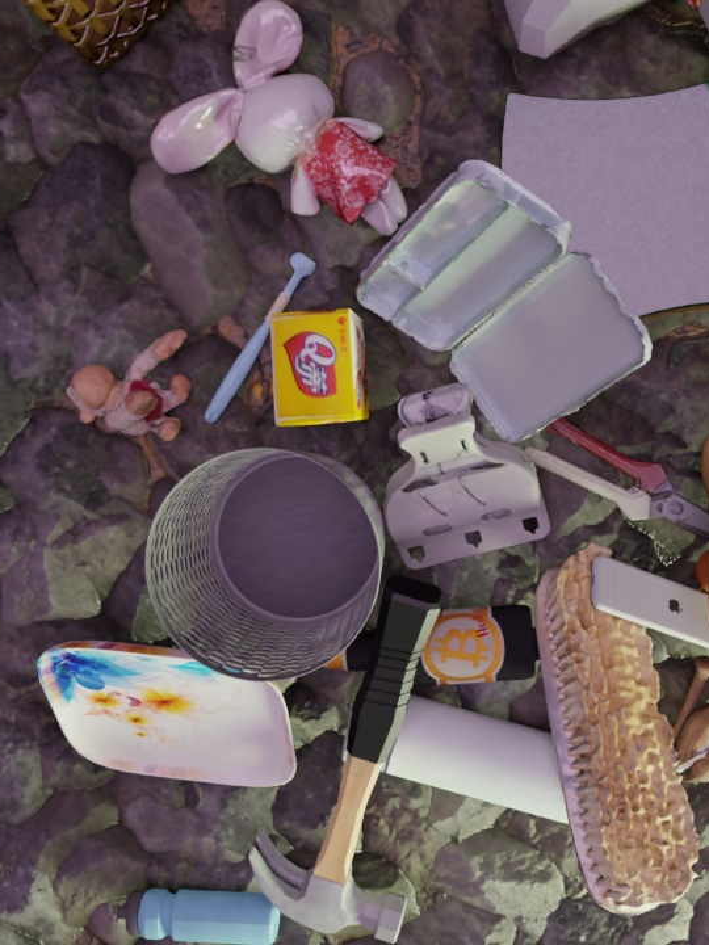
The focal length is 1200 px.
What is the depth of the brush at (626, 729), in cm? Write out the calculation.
Edges: (567, 557), (652, 911)
Actual span parallel to the image plane: about 27.4 cm
Span in the image = sqrt((652 - 567)^2 + (911 - 557)^2) = 364 px
Depth = focal length * actual span / span in the image = 1200 * 27.4 / 364 = 90.3 cm
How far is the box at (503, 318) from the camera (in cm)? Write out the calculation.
Edges: (411, 214), (598, 395)
Actual span parallel to the image plane: about 18.9 cm
Span in the image = sqrt((598 - 411)^2 + (395 - 214)^2) = 260 px
Depth = focal length * actual span / span in the image = 1200 * 18.9 / 260 = 87.2 cm
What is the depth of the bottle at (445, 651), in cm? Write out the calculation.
Edges: (326, 666), (538, 648)
Actual span parallel to the image plane: about 16.9 cm
Span in the image = sqrt((538 - 326)^2 + (666 - 648)^2) = 213 px
Depth = focal length * actual span / span in the image = 1200 * 16.9 / 213 = 95.2 cm
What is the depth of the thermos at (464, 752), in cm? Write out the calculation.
Edges: (383, 769), (568, 822)
Actual span parallel to the image plane: about 15.3 cm
Span in the image = sqrt((568 - 383)^2 + (822 - 769)^2) = 192 px
Depth = focal length * actual span / span in the image = 1200 * 15.3 / 192 = 95.6 cm
